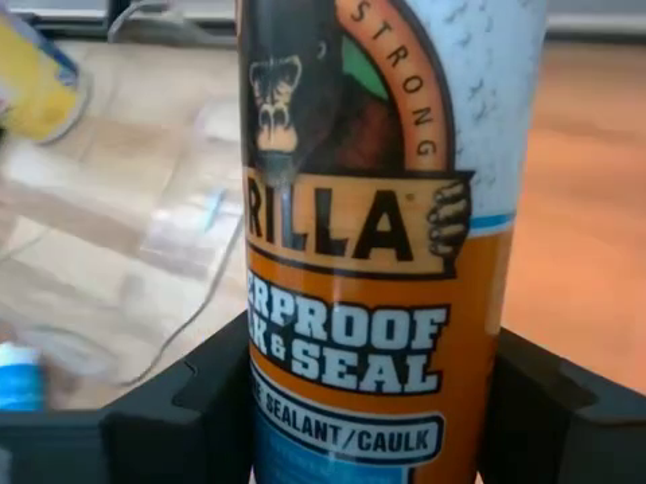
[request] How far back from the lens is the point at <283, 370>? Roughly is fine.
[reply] Roughly 7 centimeters.
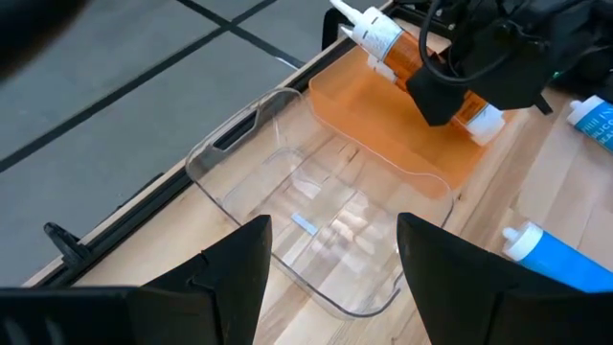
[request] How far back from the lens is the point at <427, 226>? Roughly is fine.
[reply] Roughly 9 centimeters.
